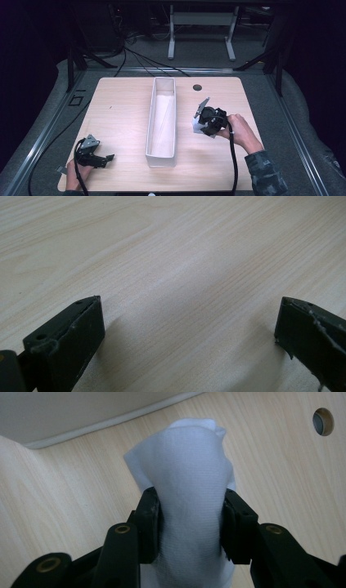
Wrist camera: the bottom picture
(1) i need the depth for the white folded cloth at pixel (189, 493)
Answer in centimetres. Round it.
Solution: 8 centimetres
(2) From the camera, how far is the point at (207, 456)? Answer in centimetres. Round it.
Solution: 8 centimetres
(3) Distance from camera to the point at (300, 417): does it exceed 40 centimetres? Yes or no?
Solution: No
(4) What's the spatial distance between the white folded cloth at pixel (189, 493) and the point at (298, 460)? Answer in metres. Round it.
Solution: 0.30 metres
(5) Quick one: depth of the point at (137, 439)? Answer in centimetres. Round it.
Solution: 22 centimetres
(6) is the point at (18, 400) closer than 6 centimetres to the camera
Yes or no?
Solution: No
